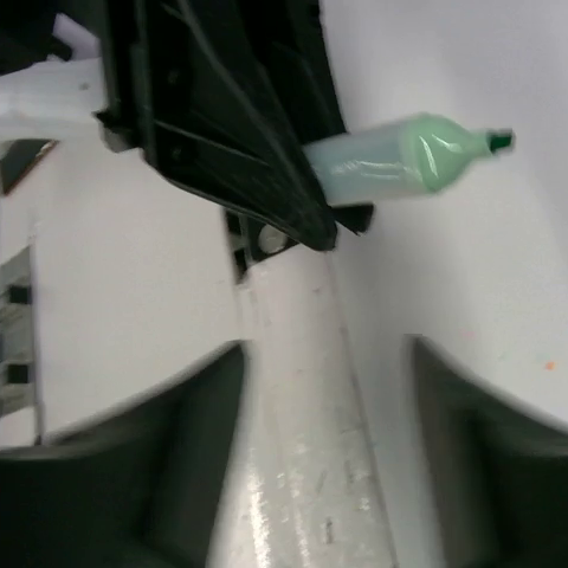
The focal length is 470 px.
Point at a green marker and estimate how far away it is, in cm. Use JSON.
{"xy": [411, 156], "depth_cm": 13.6}
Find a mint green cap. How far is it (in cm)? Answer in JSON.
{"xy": [440, 147], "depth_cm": 13.0}
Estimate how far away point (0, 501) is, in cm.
4.8
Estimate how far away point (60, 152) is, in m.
0.70
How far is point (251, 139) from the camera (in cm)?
16.4
